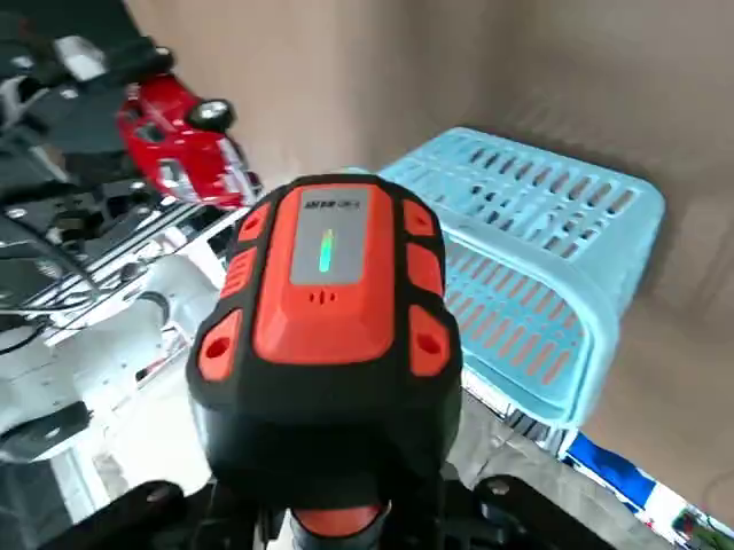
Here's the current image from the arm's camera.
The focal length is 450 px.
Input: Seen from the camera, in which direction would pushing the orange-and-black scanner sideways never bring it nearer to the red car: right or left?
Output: right
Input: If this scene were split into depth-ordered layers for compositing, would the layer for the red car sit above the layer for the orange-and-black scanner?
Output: no
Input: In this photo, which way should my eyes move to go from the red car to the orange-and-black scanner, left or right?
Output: right
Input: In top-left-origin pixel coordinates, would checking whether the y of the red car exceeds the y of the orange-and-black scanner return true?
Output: no
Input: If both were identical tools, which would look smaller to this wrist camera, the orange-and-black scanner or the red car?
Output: the red car
